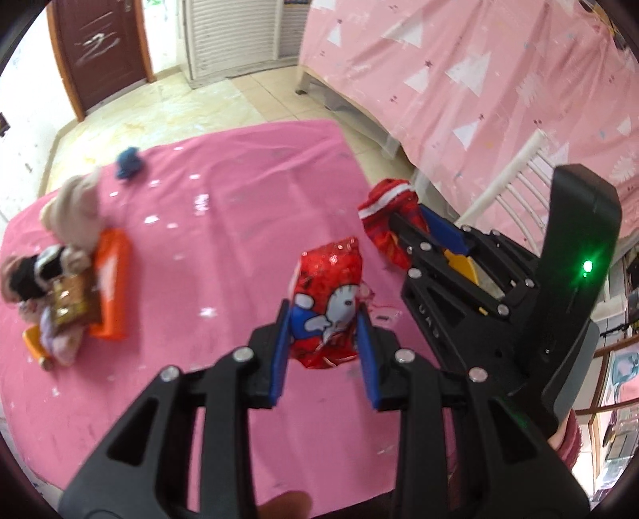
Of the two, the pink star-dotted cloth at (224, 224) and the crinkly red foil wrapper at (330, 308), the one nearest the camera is the crinkly red foil wrapper.
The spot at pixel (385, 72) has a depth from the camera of 97.1 centimetres.
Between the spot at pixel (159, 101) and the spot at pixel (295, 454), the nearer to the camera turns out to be the spot at pixel (295, 454).
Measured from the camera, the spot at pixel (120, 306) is 14.6 centimetres away.
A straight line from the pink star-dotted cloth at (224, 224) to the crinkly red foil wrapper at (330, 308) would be 14.0 centimetres long.
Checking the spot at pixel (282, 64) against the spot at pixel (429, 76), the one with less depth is the spot at pixel (429, 76).
